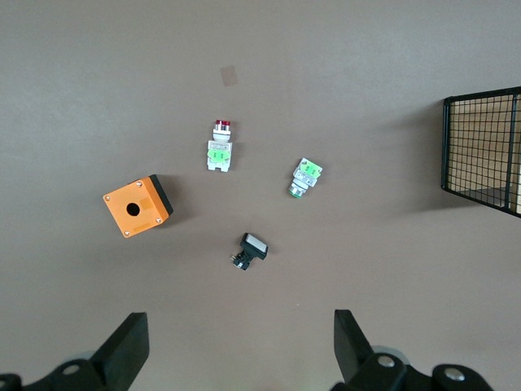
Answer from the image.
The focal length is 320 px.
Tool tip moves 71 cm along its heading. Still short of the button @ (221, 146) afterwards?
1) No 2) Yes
1)

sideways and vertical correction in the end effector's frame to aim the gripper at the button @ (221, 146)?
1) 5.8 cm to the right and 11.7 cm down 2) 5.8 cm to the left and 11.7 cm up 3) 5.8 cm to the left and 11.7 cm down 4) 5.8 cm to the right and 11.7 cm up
2)

